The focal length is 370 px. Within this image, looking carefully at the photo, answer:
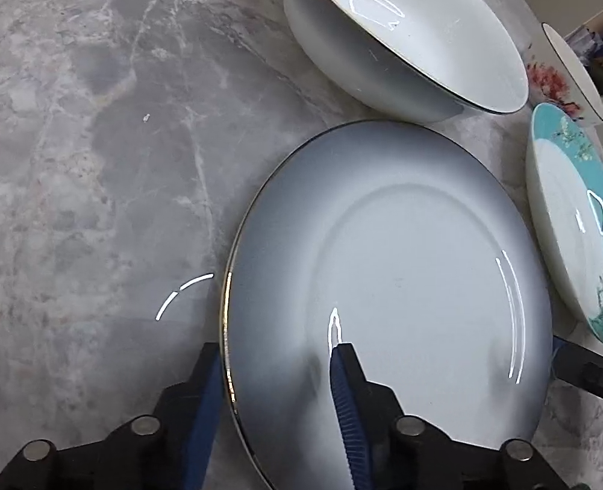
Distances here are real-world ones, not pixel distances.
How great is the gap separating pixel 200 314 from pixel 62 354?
2.08 inches

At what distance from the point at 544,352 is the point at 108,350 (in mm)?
232

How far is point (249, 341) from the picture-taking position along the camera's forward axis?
0.390 feet

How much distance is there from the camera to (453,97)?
0.134 metres

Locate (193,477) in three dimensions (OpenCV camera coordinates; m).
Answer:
(-0.022, 0.049, 0.065)

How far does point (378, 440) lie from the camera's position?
7.3cm

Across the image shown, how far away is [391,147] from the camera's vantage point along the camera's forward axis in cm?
17.4

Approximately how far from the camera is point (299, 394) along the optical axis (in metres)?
0.123

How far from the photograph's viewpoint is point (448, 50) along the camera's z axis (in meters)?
0.214

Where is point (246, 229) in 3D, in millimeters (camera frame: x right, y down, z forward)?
(-19, -6, 129)

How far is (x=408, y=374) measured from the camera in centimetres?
15.3

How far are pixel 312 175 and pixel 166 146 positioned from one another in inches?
2.38

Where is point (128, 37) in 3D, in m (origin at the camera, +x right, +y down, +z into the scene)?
(-0.082, -0.102, 0.147)

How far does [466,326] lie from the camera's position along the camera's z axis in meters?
0.173

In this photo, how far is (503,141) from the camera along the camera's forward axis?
0.251m

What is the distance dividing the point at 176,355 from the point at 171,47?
0.141 metres

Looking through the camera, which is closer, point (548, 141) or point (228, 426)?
point (228, 426)

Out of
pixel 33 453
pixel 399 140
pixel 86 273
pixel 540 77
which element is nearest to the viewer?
pixel 33 453

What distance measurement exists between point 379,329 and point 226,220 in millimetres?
77

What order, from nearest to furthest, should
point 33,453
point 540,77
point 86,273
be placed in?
point 33,453, point 86,273, point 540,77

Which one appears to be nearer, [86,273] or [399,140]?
[86,273]

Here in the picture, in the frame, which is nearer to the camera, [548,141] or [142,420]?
[142,420]

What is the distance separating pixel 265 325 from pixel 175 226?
0.050 m
